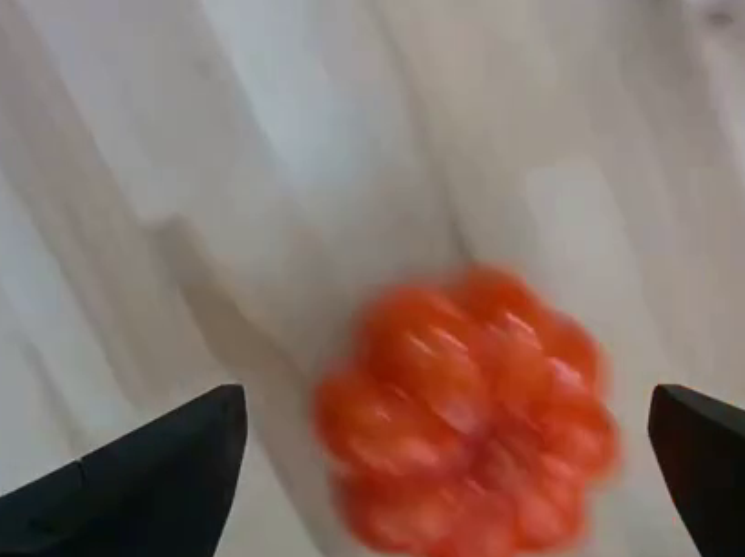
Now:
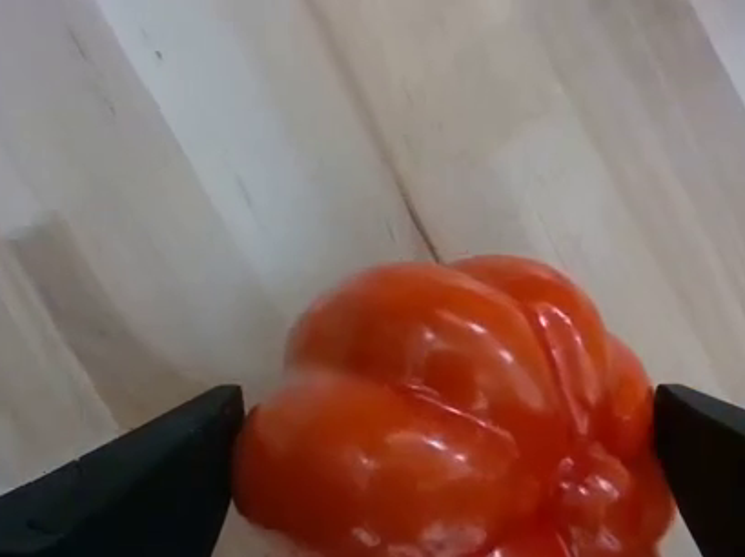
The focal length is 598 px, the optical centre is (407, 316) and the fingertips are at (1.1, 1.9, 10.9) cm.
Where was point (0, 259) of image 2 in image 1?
[140, 242]
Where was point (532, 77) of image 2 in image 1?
[566, 122]
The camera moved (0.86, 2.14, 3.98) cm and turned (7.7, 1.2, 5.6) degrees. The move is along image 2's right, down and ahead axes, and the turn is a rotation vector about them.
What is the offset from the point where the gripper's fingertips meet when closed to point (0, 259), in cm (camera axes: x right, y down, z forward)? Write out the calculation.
Same point in image 1: (140, 242)
Lens distortion: small
Corrected for the turn = (140, 242) rotated by (-7.7, -1.2, -5.6) degrees = (124, 349)
Shift in x = 124 − 0 = 124 px
Pixels from centre = 124 − 407 = -283 px
Depth = (focal length × move right − pixels from centre × move ahead) ÷ shift = (598 × 0.86 − (-283) × 3.98) ÷ 124 = (514.28 − (-1126.34)) ÷ 124 = 1640.62 ÷ 124 = 13.2 cm
Right of the camera = (x − centre x) × depth ÷ focal length = (0 − 407) × 13.2 ÷ 598 = -9.0 cm
Down from the camera = (y − centre y) × depth ÷ focal length = (259 − 316) × 13.2 ÷ 598 = -1.3 cm
From the fingertips = (right, down, depth) − fingertips = (-9.0, -1.3, 13.2) − (1.1, 1.9, 10.9) = (-10.1, -3.2, 2.3) cm
Would closing now pinch that exact spot? no
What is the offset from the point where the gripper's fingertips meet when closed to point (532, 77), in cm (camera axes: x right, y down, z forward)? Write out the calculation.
Same point in image 1: (566, 122)
Lens distortion: small
Corrected for the turn = (566, 122) rotated by (-7.7, -1.2, -5.6) degrees = (532, 195)
Shift in y = 195 − 77 = 118 px
Pixels from centre = 195 − 316 = -121 px
Depth = (focal length × move down − pixels from centre × move ahead) ÷ shift = (598 × 2.14 − (-121) × 3.98) ÷ 118 = (1279.72 − (-481.58)) ÷ 118 = 1761.3 ÷ 118 = 14.9 cm
Right of the camera = (x − centre x) × depth ÷ focal length = (532 − 407) × 14.9 ÷ 598 = 3.1 cm
Down from the camera = (y − centre y) × depth ÷ focal length = (77 − 316) × 14.9 ÷ 598 = -6.0 cm
From the fingertips = (right, down, depth) − fingertips = (3.1, -6.0, 14.9) − (1.1, 1.9, 10.9) = (2.0, -7.9, 4.0) cm
Would closing now pinch that exact spot? no
